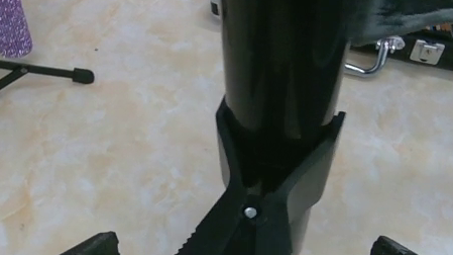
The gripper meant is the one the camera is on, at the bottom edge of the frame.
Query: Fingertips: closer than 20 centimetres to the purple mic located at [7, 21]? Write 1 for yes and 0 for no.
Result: 0
